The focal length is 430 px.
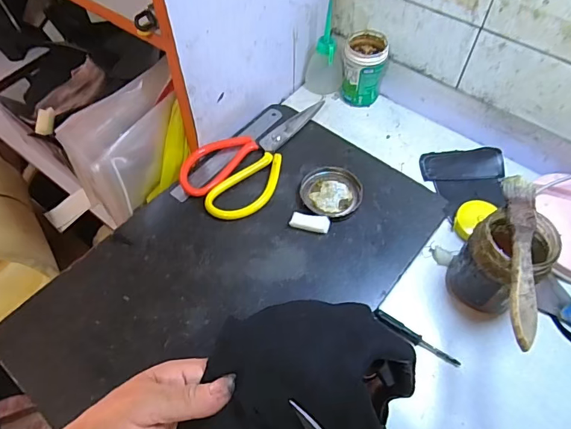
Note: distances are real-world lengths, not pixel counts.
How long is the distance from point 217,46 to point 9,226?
1.214ft

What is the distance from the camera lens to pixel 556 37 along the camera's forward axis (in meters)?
0.417

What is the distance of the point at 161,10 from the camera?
358 millimetres

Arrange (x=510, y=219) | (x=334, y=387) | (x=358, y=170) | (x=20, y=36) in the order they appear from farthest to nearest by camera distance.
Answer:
(x=20, y=36)
(x=358, y=170)
(x=510, y=219)
(x=334, y=387)

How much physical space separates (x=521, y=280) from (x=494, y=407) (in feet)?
0.419

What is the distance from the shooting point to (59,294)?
406mm

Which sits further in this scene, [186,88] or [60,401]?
[186,88]

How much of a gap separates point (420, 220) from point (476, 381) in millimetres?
156

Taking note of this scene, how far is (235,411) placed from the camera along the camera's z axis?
10.04 inches

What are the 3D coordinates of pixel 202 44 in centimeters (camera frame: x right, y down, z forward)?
(-8.0, -16.4, 41.2)

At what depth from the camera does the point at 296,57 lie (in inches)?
21.87

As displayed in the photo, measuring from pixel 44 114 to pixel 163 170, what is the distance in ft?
0.739

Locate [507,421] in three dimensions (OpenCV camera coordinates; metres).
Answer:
(0.186, 0.173, 0.356)

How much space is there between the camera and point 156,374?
263mm

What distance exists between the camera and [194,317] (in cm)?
39.0

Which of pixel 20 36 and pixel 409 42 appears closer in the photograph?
pixel 409 42

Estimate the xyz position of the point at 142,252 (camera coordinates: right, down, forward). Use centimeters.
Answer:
(-14.4, 3.9, 43.0)

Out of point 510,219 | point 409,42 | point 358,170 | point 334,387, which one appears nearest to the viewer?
point 334,387

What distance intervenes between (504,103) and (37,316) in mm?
542

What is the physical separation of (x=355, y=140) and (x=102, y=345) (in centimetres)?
36.5

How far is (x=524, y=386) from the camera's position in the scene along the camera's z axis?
0.371m

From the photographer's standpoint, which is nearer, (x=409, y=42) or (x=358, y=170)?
(x=358, y=170)

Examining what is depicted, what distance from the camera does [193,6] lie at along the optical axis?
37.9cm
